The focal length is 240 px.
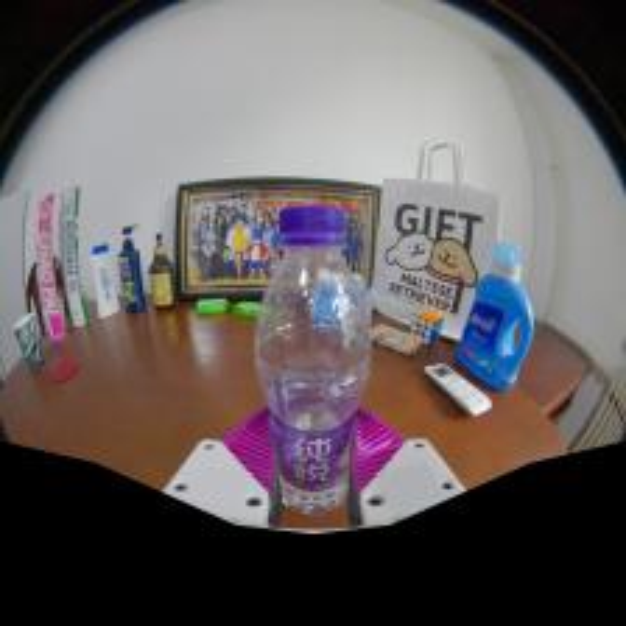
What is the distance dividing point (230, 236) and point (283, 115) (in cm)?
42.8

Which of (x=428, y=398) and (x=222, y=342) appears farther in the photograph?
(x=222, y=342)

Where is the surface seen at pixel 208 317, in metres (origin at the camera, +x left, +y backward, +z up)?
(0.255, -0.548, -0.013)

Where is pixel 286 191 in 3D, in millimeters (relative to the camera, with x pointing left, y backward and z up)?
(79, -624, 337)

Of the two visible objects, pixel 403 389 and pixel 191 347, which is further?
pixel 191 347

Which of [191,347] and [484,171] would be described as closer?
[191,347]

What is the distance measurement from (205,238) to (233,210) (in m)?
0.110

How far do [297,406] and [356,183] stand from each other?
67.9 centimetres

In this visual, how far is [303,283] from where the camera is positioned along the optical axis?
9.3 cm

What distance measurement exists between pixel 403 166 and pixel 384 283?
1.523ft

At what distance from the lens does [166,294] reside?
1.830 ft

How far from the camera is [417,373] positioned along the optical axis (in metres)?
0.382

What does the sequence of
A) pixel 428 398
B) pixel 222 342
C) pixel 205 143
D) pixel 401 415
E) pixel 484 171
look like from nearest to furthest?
pixel 401 415 < pixel 428 398 < pixel 222 342 < pixel 205 143 < pixel 484 171

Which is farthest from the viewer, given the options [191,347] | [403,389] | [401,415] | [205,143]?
[205,143]

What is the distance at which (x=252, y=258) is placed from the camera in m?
0.646

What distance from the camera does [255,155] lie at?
0.611m

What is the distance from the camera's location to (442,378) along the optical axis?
34.4cm

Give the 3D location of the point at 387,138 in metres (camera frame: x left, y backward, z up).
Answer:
(-0.247, -0.647, 0.591)

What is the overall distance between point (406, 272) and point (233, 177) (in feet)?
1.844

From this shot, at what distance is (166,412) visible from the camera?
0.845 ft

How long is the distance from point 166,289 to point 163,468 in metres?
0.494

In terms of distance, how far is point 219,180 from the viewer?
571mm

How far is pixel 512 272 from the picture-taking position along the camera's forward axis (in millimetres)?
287
